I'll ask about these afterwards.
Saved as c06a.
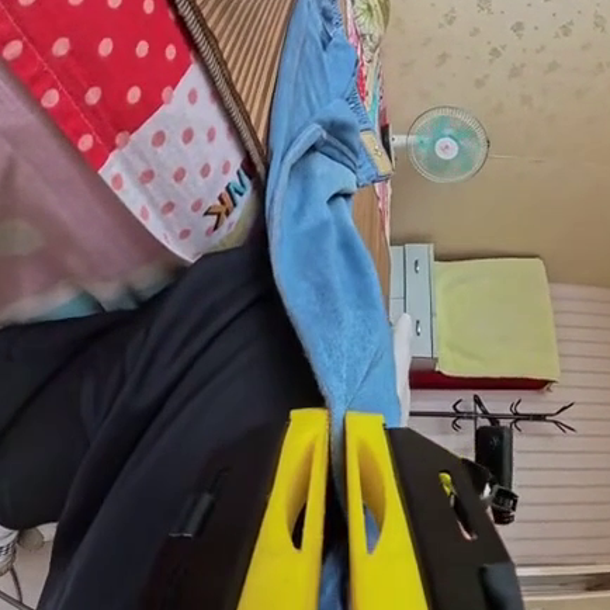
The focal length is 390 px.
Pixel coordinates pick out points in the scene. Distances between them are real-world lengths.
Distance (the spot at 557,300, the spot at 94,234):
368.9 cm
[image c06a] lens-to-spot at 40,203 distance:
21.7 cm
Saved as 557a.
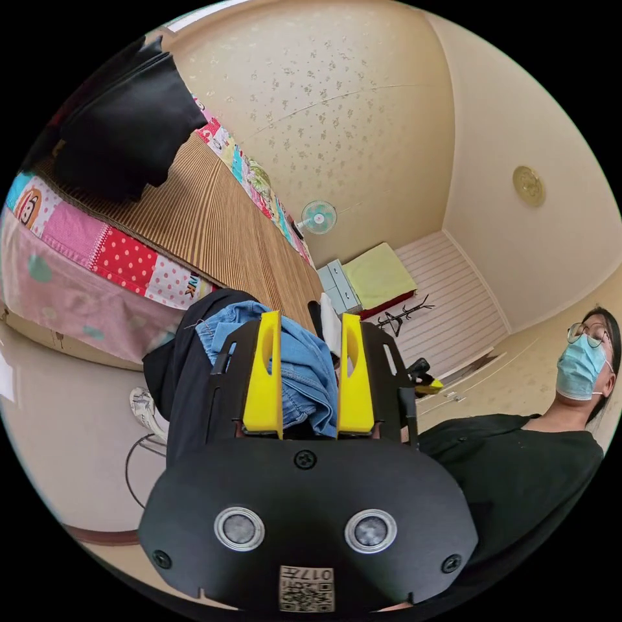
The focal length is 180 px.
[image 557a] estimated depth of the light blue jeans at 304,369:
27.7 cm
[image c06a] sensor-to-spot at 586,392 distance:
269.7 cm
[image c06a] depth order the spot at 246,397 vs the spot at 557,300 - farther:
the spot at 557,300
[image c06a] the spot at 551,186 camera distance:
232.5 cm
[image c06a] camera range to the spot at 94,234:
25.5 cm
